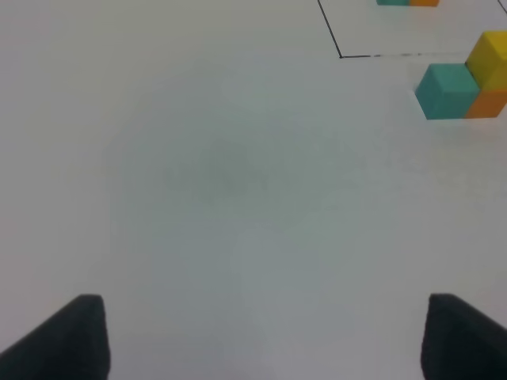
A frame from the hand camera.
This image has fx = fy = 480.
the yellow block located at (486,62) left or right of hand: Right.
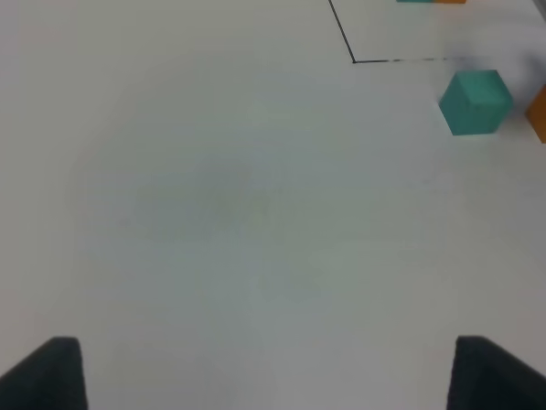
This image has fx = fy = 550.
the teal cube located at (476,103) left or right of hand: Right.
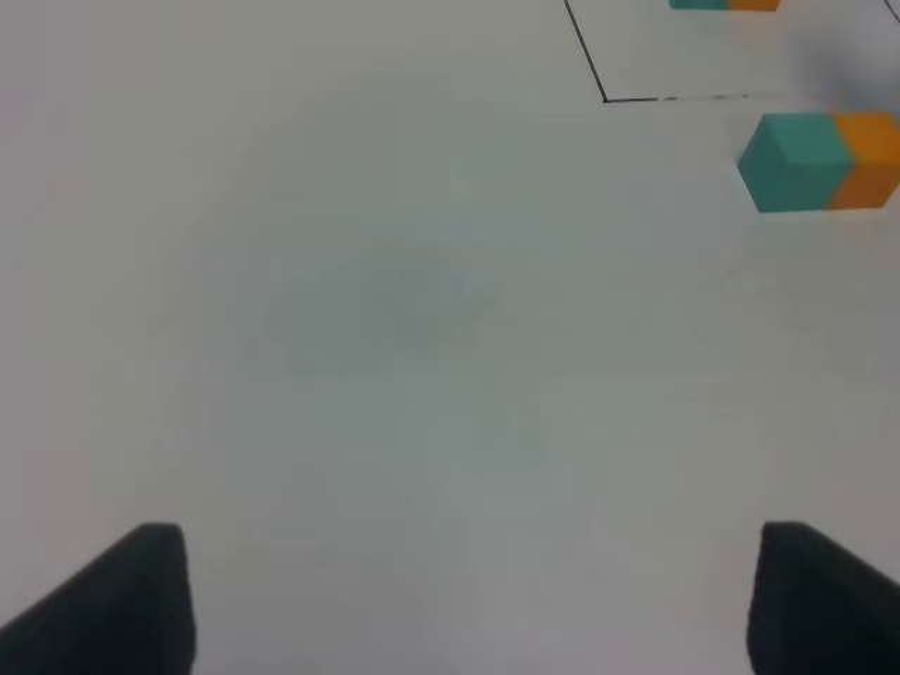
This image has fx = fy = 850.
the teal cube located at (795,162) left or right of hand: Right.
